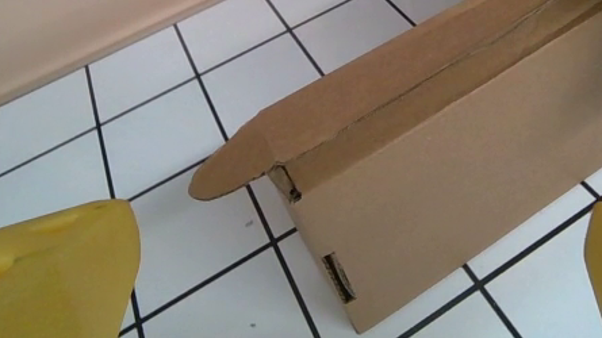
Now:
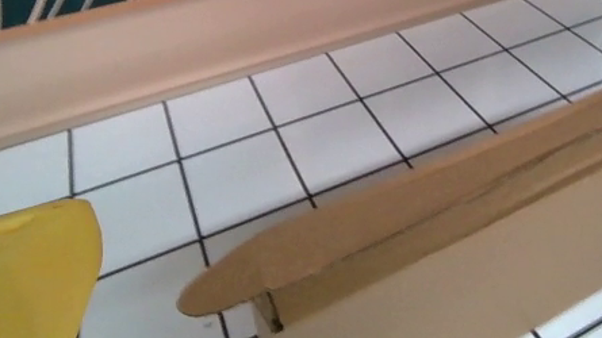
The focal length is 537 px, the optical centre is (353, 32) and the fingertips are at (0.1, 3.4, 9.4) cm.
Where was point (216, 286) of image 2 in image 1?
[226, 167]
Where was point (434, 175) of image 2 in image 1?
[450, 23]
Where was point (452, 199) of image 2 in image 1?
[473, 43]
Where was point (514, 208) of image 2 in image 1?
[543, 43]
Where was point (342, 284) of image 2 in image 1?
[360, 145]
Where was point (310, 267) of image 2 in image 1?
[322, 133]
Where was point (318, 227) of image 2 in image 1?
[326, 94]
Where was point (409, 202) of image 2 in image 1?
[424, 54]
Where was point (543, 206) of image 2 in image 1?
[575, 38]
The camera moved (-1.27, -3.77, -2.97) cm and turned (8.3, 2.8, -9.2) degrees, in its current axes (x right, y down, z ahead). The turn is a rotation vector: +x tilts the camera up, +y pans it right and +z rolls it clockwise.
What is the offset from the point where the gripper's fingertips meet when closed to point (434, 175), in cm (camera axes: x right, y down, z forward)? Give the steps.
In image 1: (450, 23)
Lens distortion: small
Corrected for the turn = (450, 23) rotated by (-8.3, -2.8, 9.2) degrees = (418, 114)
Disparity in y = 114 - 175 = -61 px
Pixels from centre = 114 - 32 = 82 px
Depth = (focal length * move down - pixels from centre * move ahead) / disparity = (537 * (-3.77) - 82 * (-2.97)) / (-61) = (-2024.49 - (-243.54)) / (-61) = -1780.95 / (-61) = 29.2 cm
Right of the camera = (x - centre x) * depth / focal length = (434 - 353) * 29.2 / 537 = 4.4 cm
Down from the camera = (y - centre y) * depth / focal length = (175 - 32) * 29.2 / 537 = 7.8 cm
Offset = (right, down, depth) - fingertips = (4.4, 7.8, 29.2) - (0.1, 3.4, 9.4) = (4.3, 4.4, 19.8) cm
Between the fingers? no
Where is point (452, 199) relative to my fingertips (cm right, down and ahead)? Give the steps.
In image 1: (473, 43)
Lens distortion: small
Corrected for the turn = (473, 43) rotated by (-8.3, -2.8, 9.2) degrees = (438, 138)
Disparity in y = 138 - 199 = -61 px
Pixels from centre = 138 - 32 = 106 px
Depth = (focal length * move down - pixels from centre * move ahead) / disparity = (537 * (-3.77) - 106 * (-2.97)) / (-61) = (-2024.49 - (-314.82)) / (-61) = -1709.67 / (-61) = 28.0 cm
Right of the camera = (x - centre x) * depth / focal length = (452 - 353) * 28.0 / 537 = 5.2 cm
Down from the camera = (y - centre y) * depth / focal length = (199 - 32) * 28.0 / 537 = 8.7 cm
Offset = (right, down, depth) - fingertips = (5.2, 8.7, 28.0) - (0.1, 3.4, 9.4) = (5.1, 5.3, 18.6) cm
Between the fingers? no
